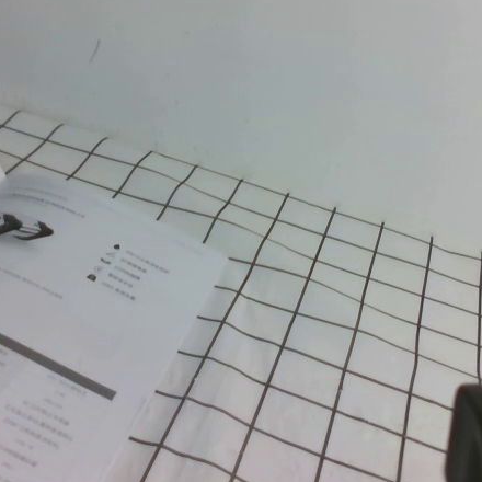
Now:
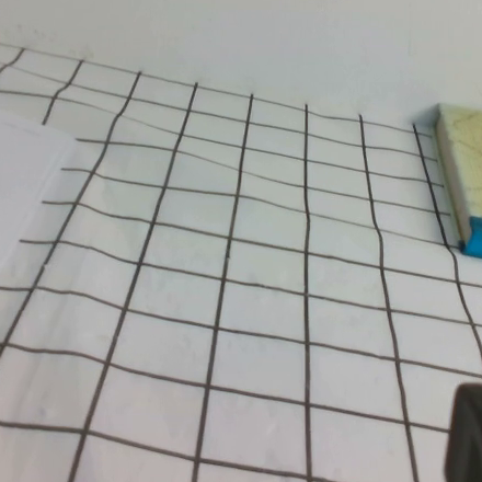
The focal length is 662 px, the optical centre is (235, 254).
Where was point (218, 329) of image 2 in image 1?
[324, 457]
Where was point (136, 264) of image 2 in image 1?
[264, 385]
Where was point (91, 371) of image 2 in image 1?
[220, 481]
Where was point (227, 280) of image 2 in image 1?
[337, 412]
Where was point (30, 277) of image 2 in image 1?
[183, 387]
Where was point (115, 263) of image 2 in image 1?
[248, 382]
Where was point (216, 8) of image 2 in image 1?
[361, 153]
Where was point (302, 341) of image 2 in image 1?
[394, 481]
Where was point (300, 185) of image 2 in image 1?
[414, 323]
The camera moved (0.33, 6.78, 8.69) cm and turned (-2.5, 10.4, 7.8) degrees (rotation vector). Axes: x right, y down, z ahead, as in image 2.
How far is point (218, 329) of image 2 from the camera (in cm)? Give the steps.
Match in image 1: (324, 457)
Lens distortion: small
Corrected for the turn = (324, 457) rotated by (2.5, -10.4, -7.8) degrees = (227, 418)
Shift in y = 418 - 329 = 89 px
Pixels from centre = 418 - 254 = 164 px
Depth = (focal length · move down - pixels from centre · move ahead) / shift = (662 · 6.78 - 164 · 8.69) / 89 = (4488.36 - 1425.16) / 89 = 3063.2 / 89 = 34.4 cm
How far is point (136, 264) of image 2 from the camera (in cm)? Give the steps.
Match in image 1: (264, 385)
Lens distortion: small
Corrected for the turn = (264, 385) rotated by (2.5, -10.4, -7.8) degrees = (159, 359)
Shift in y = 359 - 264 = 95 px
Pixels from centre = 359 - 254 = 105 px
Depth = (focal length · move down - pixels from centre · move ahead) / shift = (662 · 6.78 - 105 · 8.69) / 95 = (4488.36 - 912.45) / 95 = 3575.91 / 95 = 37.6 cm
